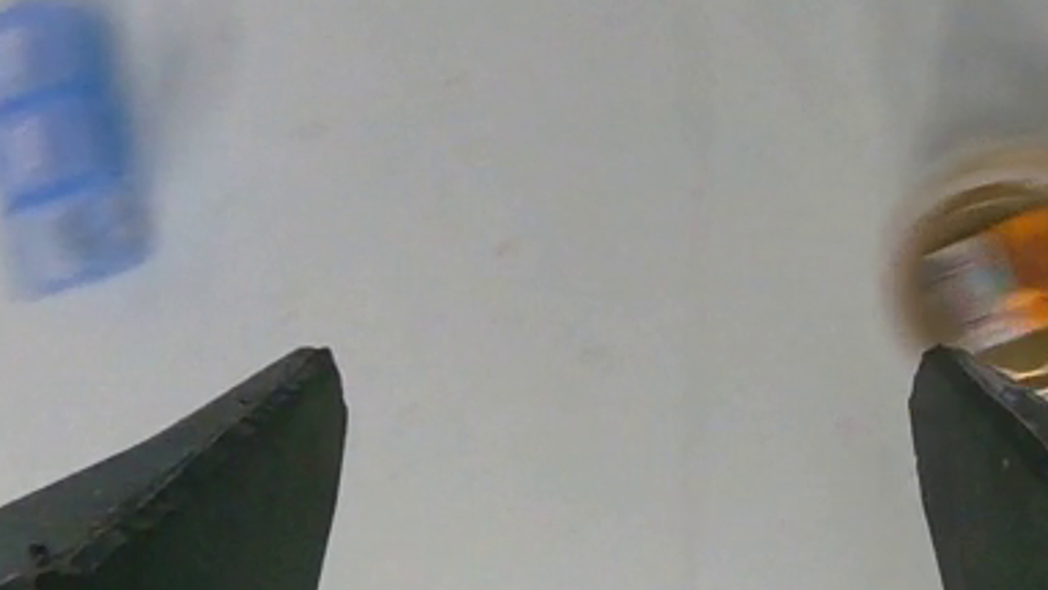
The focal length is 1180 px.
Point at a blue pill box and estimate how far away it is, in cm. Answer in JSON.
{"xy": [37, 48], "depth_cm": 35.2}
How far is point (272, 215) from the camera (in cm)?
35.6
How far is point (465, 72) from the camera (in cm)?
33.1
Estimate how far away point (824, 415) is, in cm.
30.5
